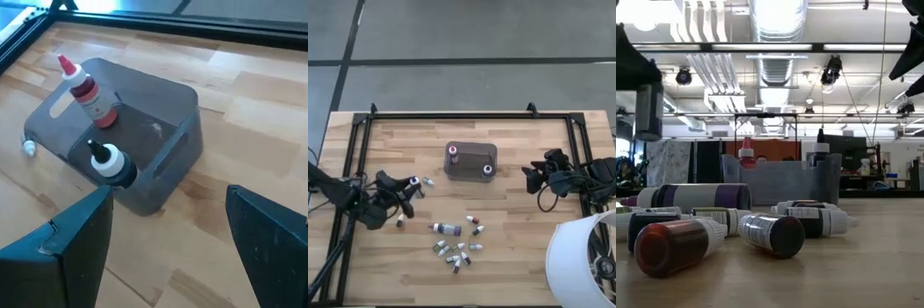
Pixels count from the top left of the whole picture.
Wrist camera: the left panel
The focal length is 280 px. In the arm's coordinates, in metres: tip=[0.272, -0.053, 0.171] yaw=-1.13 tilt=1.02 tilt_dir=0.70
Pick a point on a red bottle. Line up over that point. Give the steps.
Red bottle: pixel (86, 94)
Going straight down, the gripper lands at: (242, 281)
Offset right in the image ≈ -0.144 m
Offset up in the image ≈ 0.218 m
Image right, in the arm's axes = (cos(yaw), sin(yaw)) = (cos(-1.13), sin(-1.13)) = (0.427, -0.904)
Image up, in the arm's axes = (-sin(yaw), cos(yaw)) = (0.904, 0.427)
Move = offset right * image right + offset up * image up = -0.144 * (0.427, -0.904) + 0.218 * (0.904, 0.427) = (0.136, 0.223) m
Target = tip + move = (0.272, -0.053) + (0.136, 0.223) = (0.408, 0.170) m
Distance to move = sqrt(0.136^2 + 0.223^2) = 0.261 m
Lined up already (within 0.02 m)? 0.261 >= 0.02, so no
